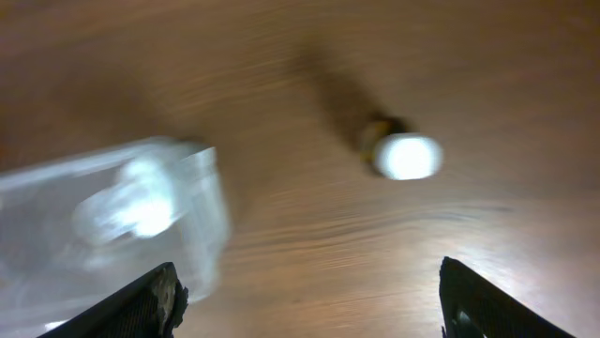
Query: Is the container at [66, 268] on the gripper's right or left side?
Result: left
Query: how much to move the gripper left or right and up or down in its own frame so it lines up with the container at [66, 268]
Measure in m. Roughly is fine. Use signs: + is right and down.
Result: (-0.28, 0.19)
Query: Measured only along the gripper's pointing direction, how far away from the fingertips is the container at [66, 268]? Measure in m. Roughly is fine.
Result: 0.20
